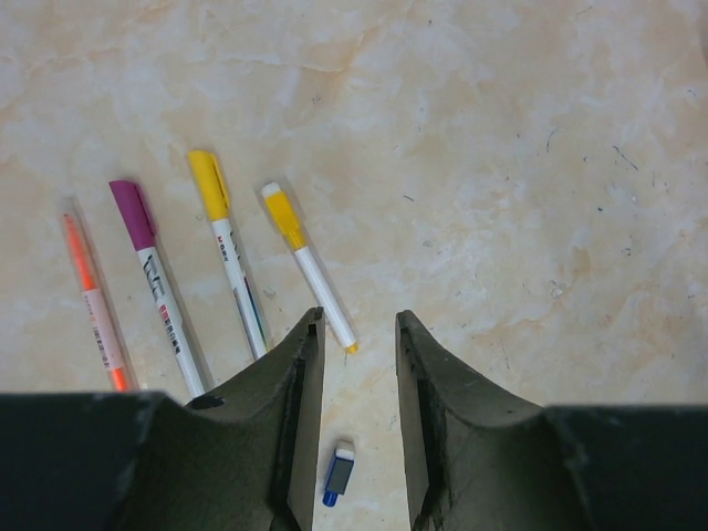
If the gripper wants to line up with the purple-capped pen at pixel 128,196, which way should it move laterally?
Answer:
left
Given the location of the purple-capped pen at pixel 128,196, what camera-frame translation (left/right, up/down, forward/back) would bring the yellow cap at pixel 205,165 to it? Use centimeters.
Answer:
4.2cm left, 1.8cm down, 0.4cm back
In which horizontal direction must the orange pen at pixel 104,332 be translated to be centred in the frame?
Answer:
right
